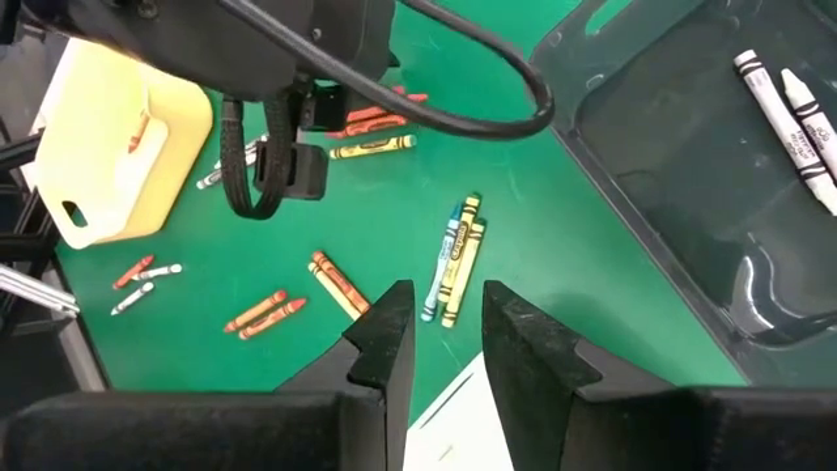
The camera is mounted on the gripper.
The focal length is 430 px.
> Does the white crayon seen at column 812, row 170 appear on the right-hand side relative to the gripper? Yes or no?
yes
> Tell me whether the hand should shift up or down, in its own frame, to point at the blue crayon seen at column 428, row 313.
down
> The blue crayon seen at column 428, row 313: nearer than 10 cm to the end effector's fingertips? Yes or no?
no
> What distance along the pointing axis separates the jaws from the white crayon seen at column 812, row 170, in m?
0.107 m
